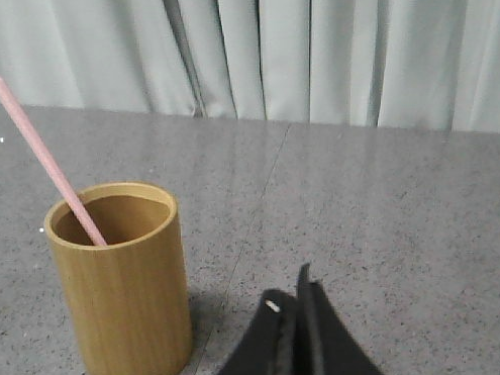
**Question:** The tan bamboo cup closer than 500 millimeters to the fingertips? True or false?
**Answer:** true

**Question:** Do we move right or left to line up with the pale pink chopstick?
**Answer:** left

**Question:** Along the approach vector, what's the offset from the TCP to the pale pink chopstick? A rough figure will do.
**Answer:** 210 millimeters

